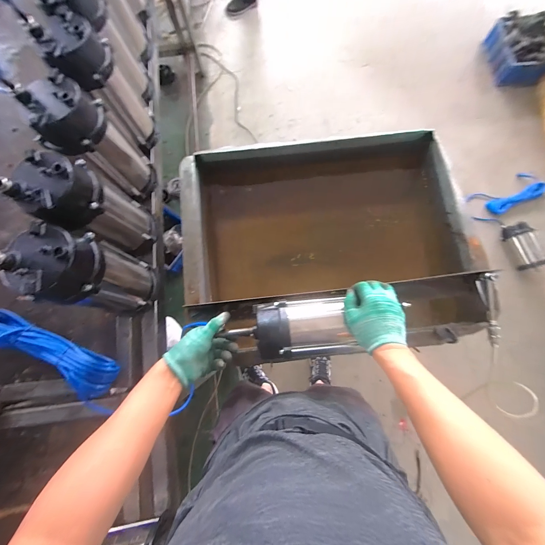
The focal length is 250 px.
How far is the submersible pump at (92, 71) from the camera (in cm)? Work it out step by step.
Endpoints: (56, 0), (142, 148)
True size ~ 40.1 cm
Size in the image = sqrt((142 - 56)**2 + (148 - 0)**2) = 171 px
Depth = focal length * true size / size in the image = 250 * 40.1 / 171 = 58.6 cm
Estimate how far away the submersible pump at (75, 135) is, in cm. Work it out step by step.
Endpoints: (20, 87), (151, 190)
True size ~ 37.2 cm
Size in the image = sqrt((151 - 20)**2 + (190 - 87)**2) = 167 px
Depth = focal length * true size / size in the image = 250 * 37.2 / 167 = 55.7 cm
